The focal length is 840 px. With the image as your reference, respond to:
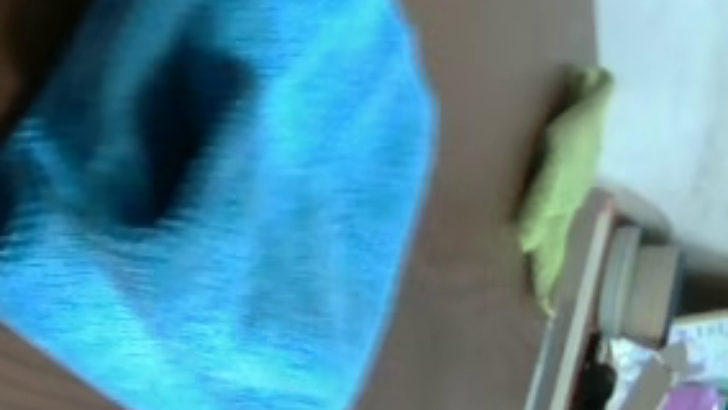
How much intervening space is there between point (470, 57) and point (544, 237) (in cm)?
31.2

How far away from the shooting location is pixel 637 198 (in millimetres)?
1282

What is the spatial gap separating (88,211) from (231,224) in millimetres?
26

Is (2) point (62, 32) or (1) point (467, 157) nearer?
(2) point (62, 32)

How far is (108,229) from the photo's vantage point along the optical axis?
13.7 cm

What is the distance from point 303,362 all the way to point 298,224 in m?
0.032

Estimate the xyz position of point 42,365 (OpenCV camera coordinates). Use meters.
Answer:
(-0.072, 0.035, 0.186)

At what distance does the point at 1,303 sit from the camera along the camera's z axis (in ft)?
0.492

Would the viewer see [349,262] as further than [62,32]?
Yes

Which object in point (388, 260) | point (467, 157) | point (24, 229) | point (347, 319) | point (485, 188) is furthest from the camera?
point (485, 188)

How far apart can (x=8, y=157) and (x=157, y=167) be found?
30 millimetres

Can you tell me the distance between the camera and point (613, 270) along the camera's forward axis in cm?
138.3

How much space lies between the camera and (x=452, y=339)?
54.4 cm

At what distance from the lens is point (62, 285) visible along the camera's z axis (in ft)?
0.500

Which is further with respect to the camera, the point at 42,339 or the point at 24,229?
the point at 42,339

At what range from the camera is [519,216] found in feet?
2.106

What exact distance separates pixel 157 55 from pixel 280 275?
2.30 inches

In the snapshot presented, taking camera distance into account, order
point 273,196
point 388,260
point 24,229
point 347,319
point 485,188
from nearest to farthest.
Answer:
point 24,229 < point 273,196 < point 347,319 < point 388,260 < point 485,188

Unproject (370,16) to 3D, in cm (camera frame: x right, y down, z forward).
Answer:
(0.1, -4.8, 21.0)

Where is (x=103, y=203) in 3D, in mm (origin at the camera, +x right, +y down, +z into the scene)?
(-44, 0, 139)

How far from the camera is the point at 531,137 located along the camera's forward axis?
2.069 ft

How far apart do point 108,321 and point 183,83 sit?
5.0cm

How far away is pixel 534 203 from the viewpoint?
64.2cm
